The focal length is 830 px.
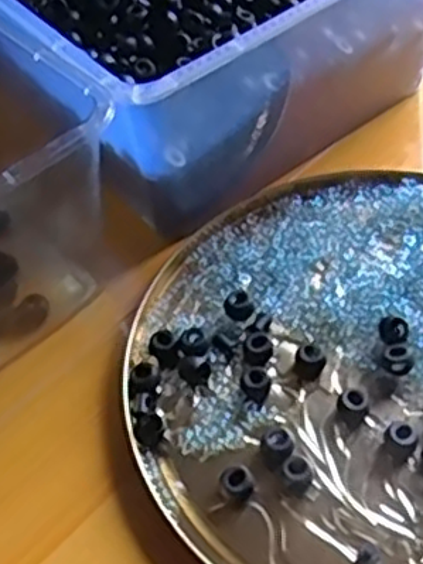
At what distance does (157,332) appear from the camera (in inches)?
18.84

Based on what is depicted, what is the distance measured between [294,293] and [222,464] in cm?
11.4

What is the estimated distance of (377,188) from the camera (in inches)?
21.46

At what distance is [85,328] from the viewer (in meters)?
0.501

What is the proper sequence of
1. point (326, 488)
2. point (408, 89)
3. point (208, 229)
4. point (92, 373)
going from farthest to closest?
point (408, 89)
point (208, 229)
point (92, 373)
point (326, 488)

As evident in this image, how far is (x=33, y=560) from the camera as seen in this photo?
0.414 metres

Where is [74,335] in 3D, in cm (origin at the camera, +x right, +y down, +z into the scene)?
(-8.2, 3.2, 49.7)

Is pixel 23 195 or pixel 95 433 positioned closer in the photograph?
pixel 95 433

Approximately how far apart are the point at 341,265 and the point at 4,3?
9.96 inches

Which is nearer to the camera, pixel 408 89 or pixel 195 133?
pixel 195 133

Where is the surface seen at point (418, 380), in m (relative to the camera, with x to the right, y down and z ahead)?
(0.114, 0.055, 0.456)

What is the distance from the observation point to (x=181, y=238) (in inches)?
21.35

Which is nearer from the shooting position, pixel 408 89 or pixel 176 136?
pixel 176 136

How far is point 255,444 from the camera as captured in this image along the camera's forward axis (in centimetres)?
44.2

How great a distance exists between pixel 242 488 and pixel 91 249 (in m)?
0.198

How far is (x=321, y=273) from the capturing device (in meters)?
0.506

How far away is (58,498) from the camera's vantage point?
43.7 centimetres

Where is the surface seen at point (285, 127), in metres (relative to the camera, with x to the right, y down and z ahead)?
(0.051, -0.106, 0.562)

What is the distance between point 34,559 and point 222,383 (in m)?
0.133

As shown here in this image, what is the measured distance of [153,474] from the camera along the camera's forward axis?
438 mm

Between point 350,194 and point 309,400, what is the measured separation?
0.516 feet

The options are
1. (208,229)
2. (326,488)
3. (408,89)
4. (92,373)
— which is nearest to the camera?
(326,488)

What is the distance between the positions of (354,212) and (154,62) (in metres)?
0.172
